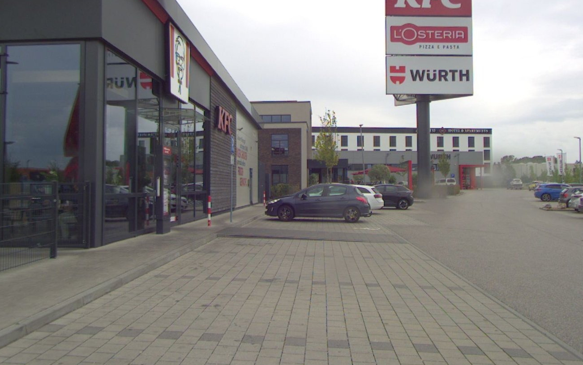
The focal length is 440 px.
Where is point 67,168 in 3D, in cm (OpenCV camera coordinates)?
(-650, -40, 1272)

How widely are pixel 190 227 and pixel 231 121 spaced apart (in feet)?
35.2

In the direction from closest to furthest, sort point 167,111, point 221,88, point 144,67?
point 144,67 < point 167,111 < point 221,88

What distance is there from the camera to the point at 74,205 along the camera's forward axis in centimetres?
875

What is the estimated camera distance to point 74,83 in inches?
345

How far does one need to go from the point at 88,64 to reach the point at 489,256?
892 centimetres

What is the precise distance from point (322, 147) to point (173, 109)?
47.3ft

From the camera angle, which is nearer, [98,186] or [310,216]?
[98,186]

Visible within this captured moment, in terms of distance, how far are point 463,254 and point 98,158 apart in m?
7.83

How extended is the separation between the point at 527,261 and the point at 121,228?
9.62 meters

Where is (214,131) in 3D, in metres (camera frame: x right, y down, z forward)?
(-3.30, -2.10, 18.83)

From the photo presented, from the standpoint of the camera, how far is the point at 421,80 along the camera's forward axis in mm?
40224

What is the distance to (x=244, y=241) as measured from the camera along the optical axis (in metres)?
10.3

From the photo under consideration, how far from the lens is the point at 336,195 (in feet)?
57.3

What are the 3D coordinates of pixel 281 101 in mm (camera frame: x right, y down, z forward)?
(-1011, -8172, 45956)

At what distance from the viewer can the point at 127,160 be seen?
37.1ft

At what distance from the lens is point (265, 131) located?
42.6 metres

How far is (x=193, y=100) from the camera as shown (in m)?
16.0

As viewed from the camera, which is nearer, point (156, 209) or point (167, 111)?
point (156, 209)

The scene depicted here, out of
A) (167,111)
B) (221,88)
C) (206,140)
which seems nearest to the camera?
(167,111)

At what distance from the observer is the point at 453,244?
10.8m

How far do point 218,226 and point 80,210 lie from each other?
4.56 metres
